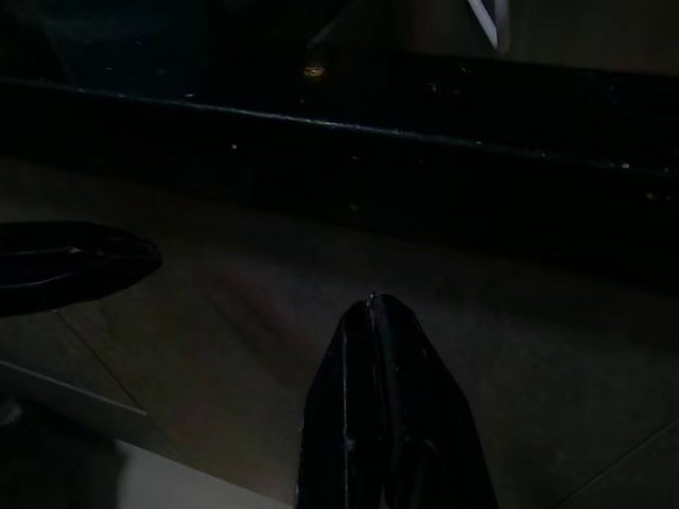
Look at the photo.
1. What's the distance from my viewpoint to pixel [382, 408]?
7.2 cm
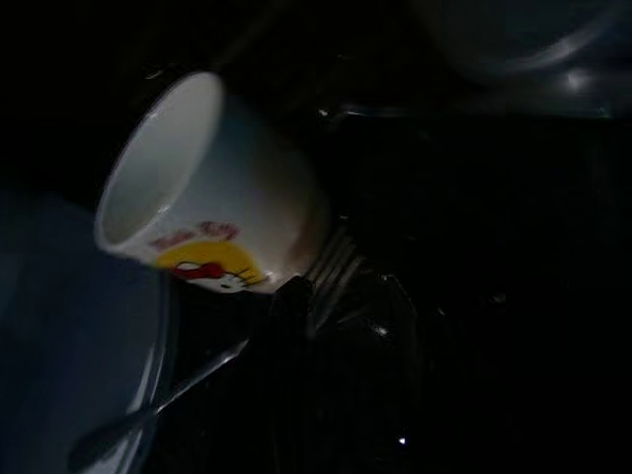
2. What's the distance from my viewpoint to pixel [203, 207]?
13.7 cm
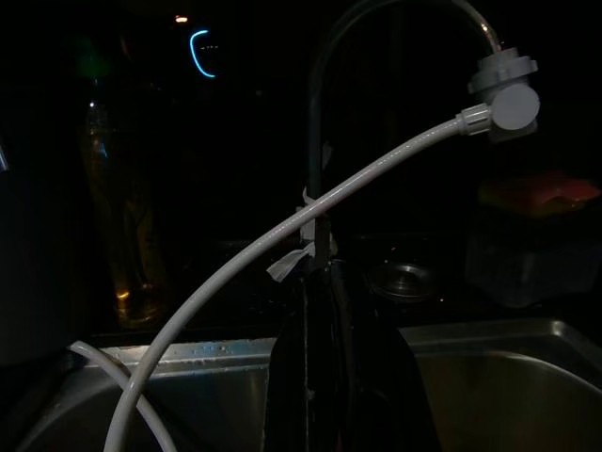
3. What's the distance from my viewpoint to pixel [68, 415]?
33.4 cm
